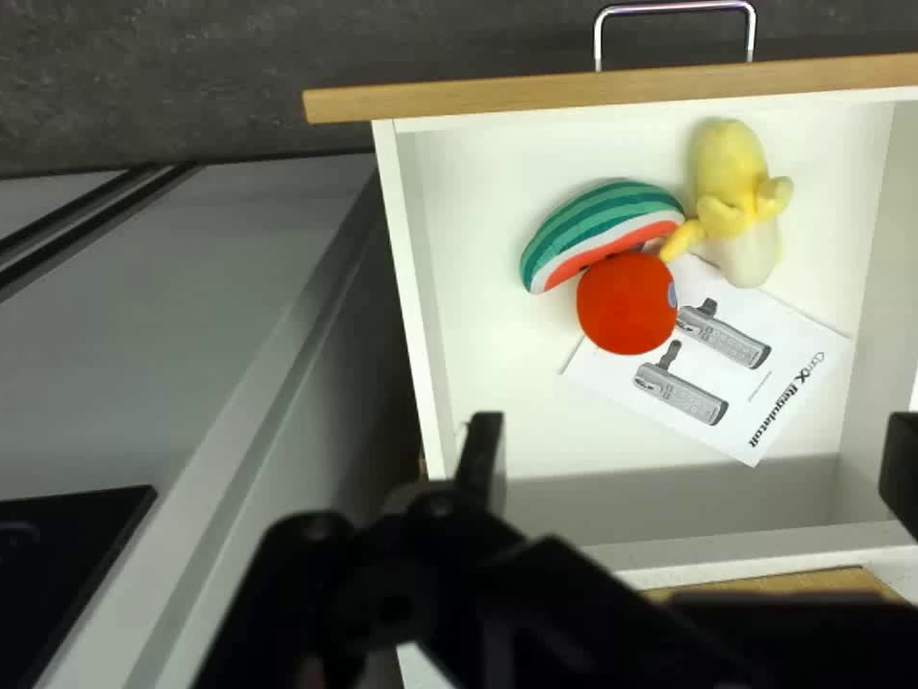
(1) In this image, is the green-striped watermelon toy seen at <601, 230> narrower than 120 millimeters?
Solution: yes
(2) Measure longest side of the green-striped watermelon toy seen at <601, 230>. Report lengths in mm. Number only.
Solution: 124
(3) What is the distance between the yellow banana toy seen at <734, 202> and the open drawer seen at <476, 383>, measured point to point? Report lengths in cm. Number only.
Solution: 26.9
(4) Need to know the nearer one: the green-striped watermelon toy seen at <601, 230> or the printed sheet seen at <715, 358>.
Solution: green-striped watermelon toy
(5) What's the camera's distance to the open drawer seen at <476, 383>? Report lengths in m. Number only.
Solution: 0.625
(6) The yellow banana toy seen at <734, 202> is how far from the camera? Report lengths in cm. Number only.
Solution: 51.0
